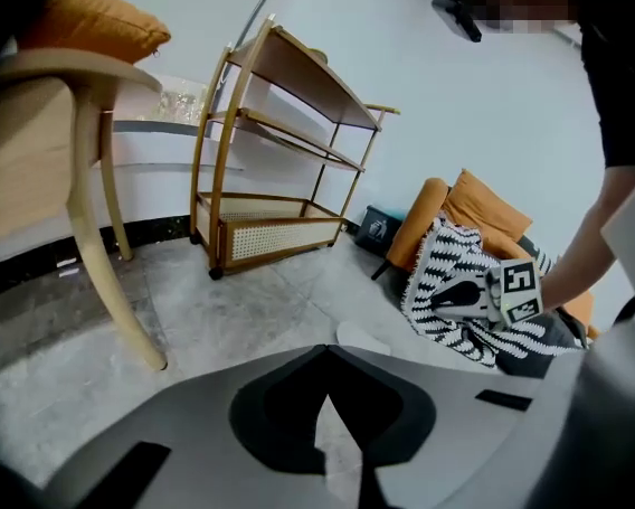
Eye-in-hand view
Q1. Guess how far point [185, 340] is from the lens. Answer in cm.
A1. I'd say 26.9 centimetres.

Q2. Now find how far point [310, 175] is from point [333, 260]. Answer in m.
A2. I get 0.535 metres.

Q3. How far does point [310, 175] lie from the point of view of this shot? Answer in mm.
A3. Point [310, 175] sits about 942 millimetres away.

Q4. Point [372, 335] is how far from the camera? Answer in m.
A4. Somewhere near 0.444 metres.

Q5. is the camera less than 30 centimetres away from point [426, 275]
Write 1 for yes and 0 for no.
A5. 0

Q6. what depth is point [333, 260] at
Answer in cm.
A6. The camera is 76.2 centimetres from point [333, 260].

